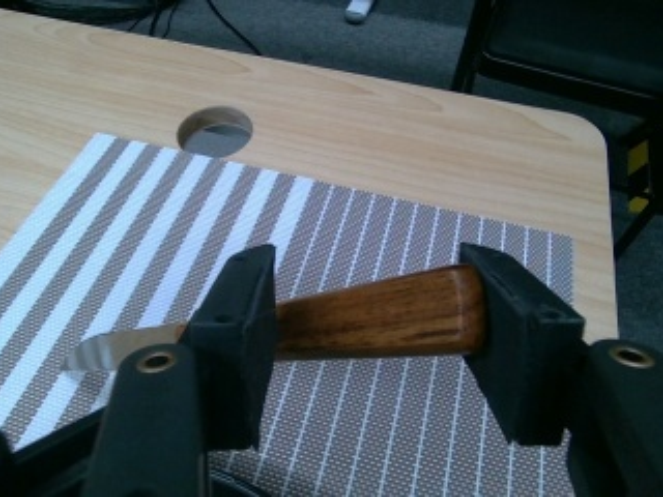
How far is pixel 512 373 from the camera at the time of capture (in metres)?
0.08

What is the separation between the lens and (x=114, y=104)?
1.020 feet

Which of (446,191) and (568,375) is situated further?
(446,191)

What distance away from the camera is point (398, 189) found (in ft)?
0.90

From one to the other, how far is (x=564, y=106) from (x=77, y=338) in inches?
55.81

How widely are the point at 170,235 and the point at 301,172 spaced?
3.37 inches

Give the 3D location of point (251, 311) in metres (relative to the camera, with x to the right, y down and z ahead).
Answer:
(-0.014, 0.011, 0.077)

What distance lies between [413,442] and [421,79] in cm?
130.2

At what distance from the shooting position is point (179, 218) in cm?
25.9

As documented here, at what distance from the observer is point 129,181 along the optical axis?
10.76 inches

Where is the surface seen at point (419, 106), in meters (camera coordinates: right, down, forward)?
(0.061, -0.098, 0.312)

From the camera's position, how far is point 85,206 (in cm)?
26.3

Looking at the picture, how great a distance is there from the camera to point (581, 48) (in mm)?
734

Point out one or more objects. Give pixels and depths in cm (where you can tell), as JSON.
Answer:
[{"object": "mat", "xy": [202, 239], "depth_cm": 25.1}, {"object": "knife", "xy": [380, 313]}]

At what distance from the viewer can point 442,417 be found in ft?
0.66

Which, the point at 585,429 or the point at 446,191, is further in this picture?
the point at 446,191

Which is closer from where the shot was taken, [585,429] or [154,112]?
[585,429]

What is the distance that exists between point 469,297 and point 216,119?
0.27 m
